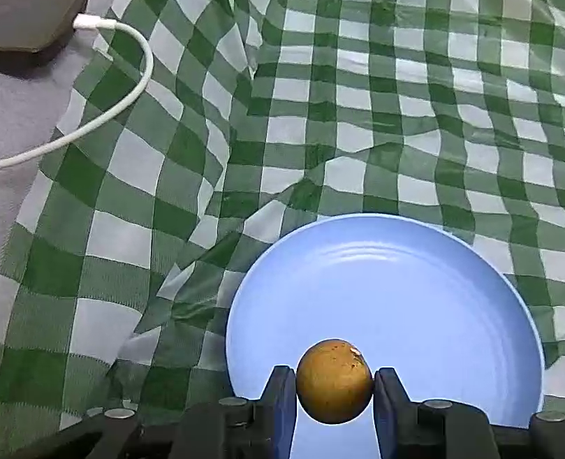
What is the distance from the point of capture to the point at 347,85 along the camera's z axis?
1.593ft

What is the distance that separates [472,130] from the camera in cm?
46.0

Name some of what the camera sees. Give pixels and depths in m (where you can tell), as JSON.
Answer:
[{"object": "cable", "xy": [3, 163]}, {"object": "yellow-brown fruit", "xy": [334, 381], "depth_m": 0.134}]

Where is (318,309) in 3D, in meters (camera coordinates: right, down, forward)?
(0.023, 0.051, 0.326)

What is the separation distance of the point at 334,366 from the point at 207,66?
1.040ft

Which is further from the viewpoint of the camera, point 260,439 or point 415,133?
point 415,133

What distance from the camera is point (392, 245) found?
35.6cm

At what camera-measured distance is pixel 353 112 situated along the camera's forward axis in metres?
0.46

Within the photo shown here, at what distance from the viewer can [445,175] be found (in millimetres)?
423

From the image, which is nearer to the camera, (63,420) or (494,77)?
(63,420)

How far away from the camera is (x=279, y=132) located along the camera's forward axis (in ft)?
1.43

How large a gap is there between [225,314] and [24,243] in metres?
0.14

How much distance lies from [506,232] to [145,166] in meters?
0.28

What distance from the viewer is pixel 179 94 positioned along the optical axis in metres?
0.35

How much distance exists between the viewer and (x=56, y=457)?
79 millimetres

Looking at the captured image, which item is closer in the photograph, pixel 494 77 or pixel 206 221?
pixel 206 221

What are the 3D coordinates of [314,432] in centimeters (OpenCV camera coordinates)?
(1.7, 11.5, 27.8)

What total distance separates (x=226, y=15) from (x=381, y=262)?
236 millimetres
